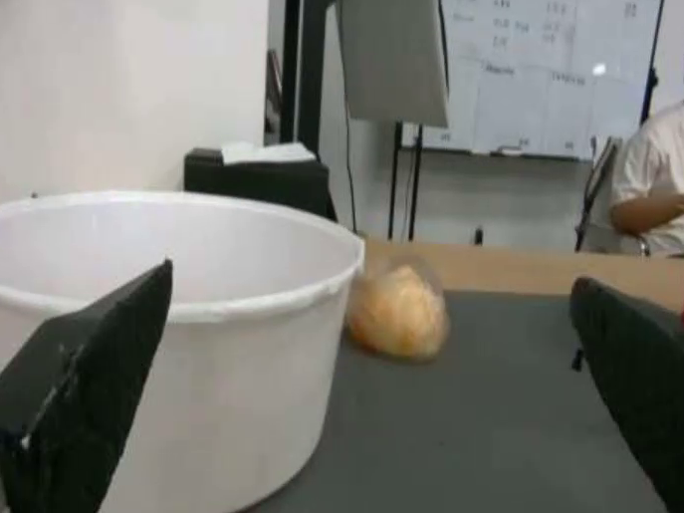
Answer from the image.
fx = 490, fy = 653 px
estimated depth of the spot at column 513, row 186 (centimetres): 316.8
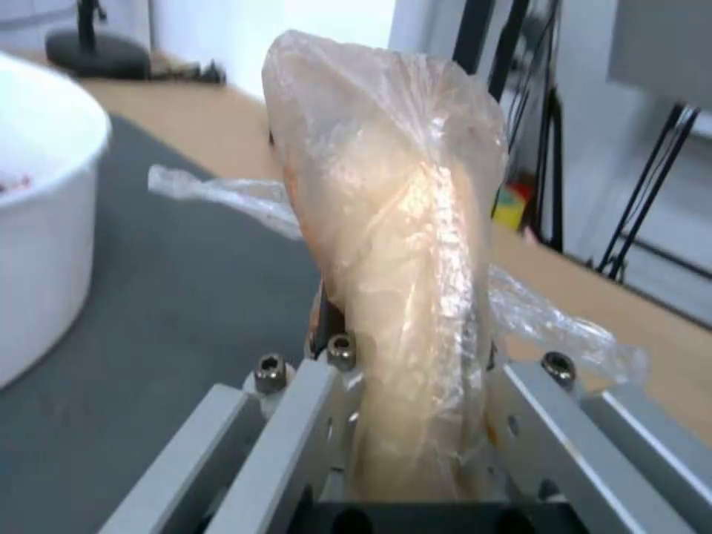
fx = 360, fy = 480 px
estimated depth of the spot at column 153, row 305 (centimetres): 28.0
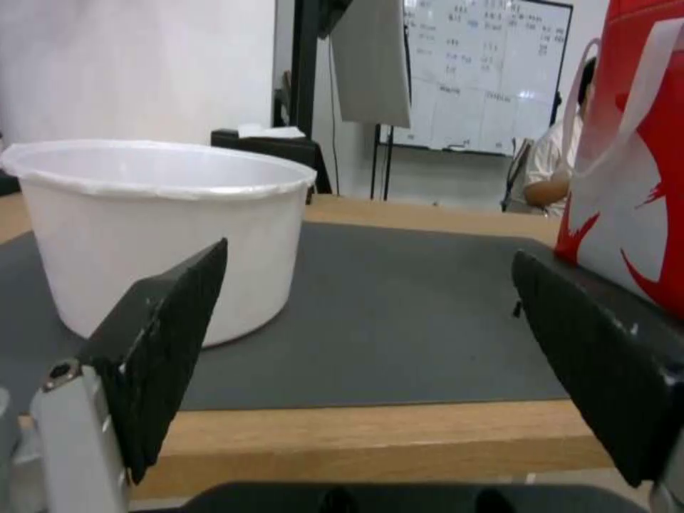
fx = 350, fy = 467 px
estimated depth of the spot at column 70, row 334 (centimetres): 25.3
